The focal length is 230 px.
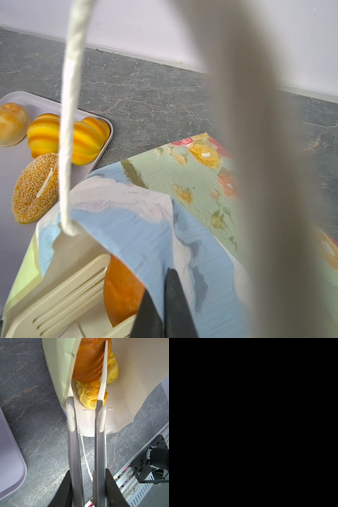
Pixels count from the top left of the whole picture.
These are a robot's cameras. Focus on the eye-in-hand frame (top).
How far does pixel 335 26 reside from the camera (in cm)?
39.6

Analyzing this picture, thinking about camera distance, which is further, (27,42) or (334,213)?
(27,42)

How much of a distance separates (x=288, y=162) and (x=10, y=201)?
1.541 ft

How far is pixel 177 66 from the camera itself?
20.59 inches

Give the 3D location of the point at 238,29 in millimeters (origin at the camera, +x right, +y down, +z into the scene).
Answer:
(141, -266, 448)

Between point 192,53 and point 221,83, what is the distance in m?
0.10

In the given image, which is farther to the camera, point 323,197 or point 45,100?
point 45,100

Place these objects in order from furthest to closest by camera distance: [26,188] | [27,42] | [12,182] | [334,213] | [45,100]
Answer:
1. [27,42]
2. [45,100]
3. [12,182]
4. [334,213]
5. [26,188]

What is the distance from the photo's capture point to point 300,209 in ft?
1.16

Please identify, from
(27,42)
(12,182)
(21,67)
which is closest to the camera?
(12,182)

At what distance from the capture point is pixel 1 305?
30.2cm

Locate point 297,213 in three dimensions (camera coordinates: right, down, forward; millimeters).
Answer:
(189, 61, 347)

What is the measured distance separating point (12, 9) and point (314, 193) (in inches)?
32.69

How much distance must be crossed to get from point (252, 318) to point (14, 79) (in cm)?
62.5

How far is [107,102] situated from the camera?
0.47 meters

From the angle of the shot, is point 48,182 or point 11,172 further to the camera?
point 11,172

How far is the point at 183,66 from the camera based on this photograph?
1.715 feet

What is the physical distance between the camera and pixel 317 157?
0.40 metres

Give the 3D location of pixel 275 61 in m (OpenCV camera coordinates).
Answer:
(0.225, -0.215, 0.476)

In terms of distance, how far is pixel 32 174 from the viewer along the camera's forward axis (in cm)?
33.2

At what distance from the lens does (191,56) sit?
1.707 ft

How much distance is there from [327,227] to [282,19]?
0.35 metres

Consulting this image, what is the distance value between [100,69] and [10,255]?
39.7 cm
